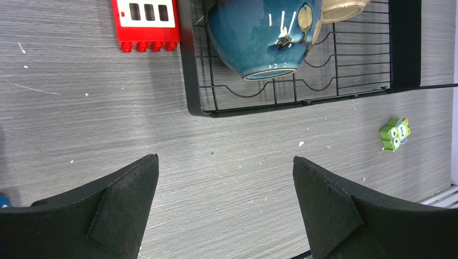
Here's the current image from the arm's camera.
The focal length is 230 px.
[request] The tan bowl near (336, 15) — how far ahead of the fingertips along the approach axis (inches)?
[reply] 9.2
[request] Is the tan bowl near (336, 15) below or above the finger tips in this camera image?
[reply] above
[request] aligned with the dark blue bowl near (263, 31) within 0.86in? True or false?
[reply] false
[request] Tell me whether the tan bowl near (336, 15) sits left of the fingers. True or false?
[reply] false
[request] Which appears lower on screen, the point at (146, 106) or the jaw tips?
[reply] the jaw tips
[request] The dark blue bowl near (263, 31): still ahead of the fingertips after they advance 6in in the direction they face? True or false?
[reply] false
